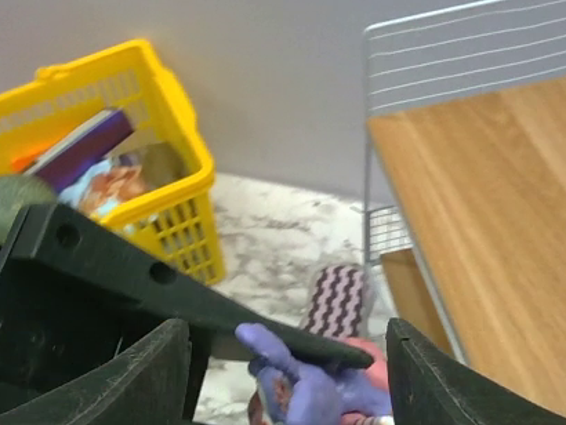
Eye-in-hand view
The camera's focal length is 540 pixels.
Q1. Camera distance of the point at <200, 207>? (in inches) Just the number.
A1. 26.1

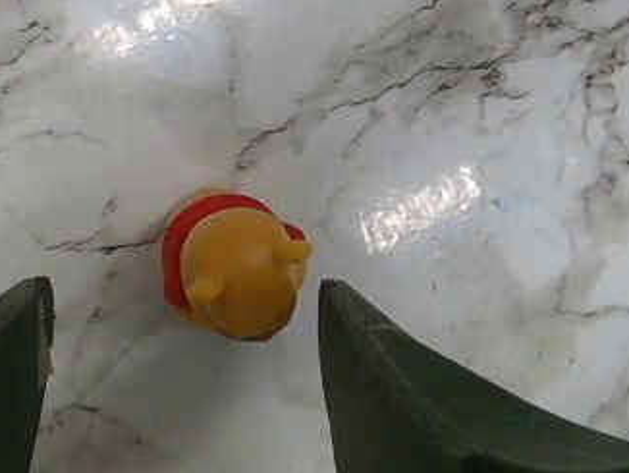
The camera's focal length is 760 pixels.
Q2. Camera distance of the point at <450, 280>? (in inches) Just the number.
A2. 8.1

